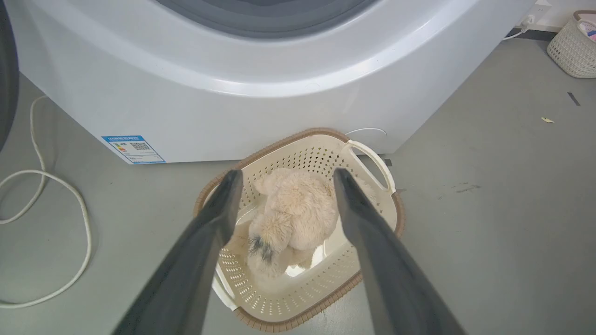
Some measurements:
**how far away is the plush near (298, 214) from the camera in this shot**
around 29.9 cm

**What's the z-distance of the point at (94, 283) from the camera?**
around 41.3 cm

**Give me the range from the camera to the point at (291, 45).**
around 28.9 cm

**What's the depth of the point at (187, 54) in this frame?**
around 28.6 cm

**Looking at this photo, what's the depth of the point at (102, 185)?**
around 49.4 cm

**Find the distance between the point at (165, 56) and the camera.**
around 28.5 cm

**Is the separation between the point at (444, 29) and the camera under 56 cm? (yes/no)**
yes

